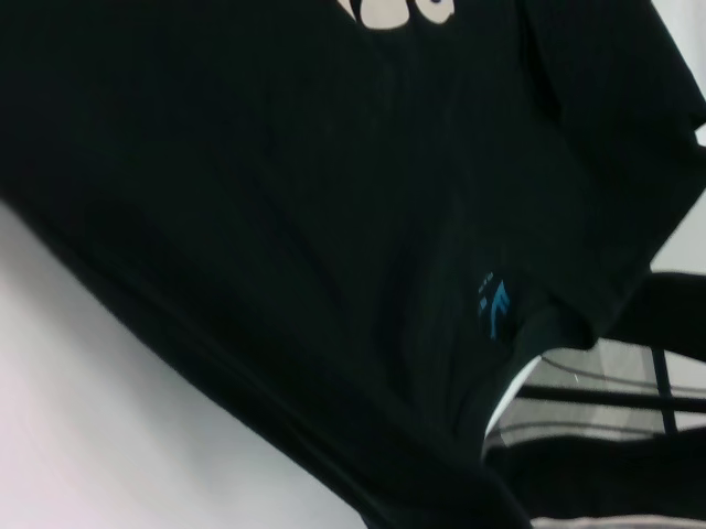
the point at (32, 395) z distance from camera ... 15cm
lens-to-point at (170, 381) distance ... 18cm
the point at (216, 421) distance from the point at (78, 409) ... 4cm
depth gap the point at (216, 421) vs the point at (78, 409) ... 3cm
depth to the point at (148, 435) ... 17cm
